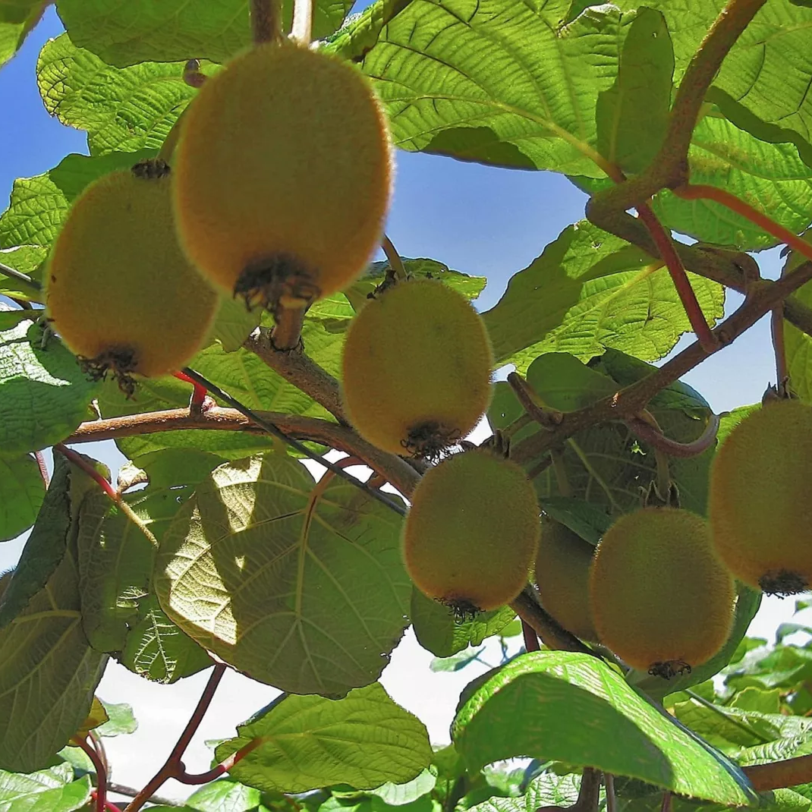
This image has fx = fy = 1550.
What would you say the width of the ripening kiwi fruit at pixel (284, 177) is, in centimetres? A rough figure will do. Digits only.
5
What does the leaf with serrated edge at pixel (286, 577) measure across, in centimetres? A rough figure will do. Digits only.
10
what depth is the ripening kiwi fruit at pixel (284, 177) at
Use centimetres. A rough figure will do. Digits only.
35
